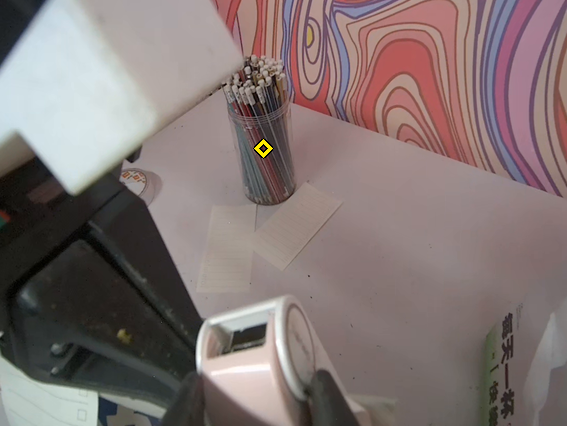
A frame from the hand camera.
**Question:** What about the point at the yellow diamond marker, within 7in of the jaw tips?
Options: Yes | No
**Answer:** No

